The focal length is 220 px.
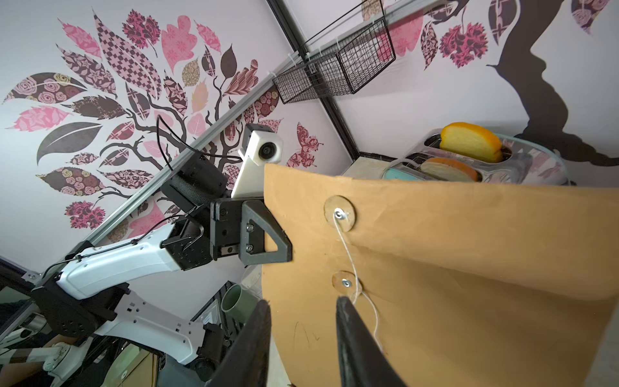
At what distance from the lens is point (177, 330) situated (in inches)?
18.67

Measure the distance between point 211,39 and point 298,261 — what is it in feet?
2.412

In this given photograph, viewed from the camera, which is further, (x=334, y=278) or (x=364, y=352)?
(x=334, y=278)

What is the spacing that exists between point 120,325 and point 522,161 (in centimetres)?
73.4

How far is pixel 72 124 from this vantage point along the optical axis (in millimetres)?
570

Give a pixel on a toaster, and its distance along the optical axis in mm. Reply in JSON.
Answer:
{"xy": [502, 163], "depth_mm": 340}

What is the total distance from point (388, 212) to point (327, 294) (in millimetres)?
91

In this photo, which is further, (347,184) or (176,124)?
(176,124)

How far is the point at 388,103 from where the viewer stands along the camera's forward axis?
68.1cm

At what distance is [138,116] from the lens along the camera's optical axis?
0.630 metres

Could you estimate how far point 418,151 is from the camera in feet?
1.516

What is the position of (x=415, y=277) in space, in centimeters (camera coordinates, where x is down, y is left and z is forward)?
(4.7, -6.3, 12.0)

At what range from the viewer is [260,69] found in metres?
0.756

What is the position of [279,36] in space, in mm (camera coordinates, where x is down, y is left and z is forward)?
(-489, 79, 761)

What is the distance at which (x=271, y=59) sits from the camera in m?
0.763

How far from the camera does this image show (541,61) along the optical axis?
367mm

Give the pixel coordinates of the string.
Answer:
(349, 255)

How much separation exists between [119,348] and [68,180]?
31.48 inches
